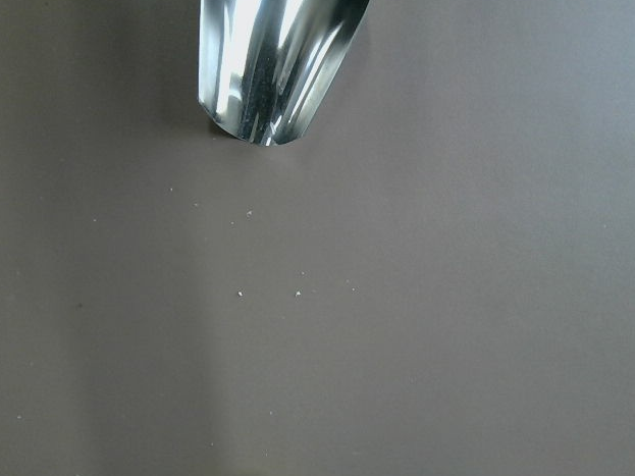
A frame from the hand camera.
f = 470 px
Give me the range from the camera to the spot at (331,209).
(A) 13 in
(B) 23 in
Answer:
A
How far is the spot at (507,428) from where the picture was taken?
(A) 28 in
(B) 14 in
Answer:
B
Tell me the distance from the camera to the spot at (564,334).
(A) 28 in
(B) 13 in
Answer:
B
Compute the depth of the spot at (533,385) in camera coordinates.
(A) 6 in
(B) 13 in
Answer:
B
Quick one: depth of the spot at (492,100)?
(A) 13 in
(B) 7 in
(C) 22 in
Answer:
A
